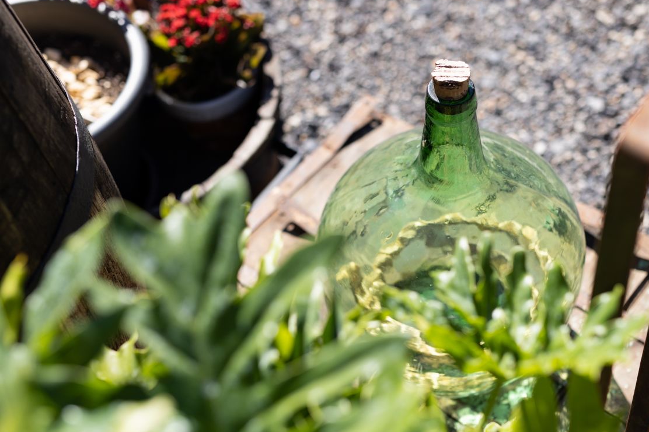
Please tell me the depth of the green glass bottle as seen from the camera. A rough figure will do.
The green glass bottle lies at roughly 137 cm from the camera.
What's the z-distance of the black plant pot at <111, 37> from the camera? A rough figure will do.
The z-distance from the camera to the black plant pot at <111, 37> is 215 cm.
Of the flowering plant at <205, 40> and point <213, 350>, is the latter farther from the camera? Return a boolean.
false
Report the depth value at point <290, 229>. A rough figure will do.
Along the camera's viewing axis, point <290, 229> is 172 cm out.
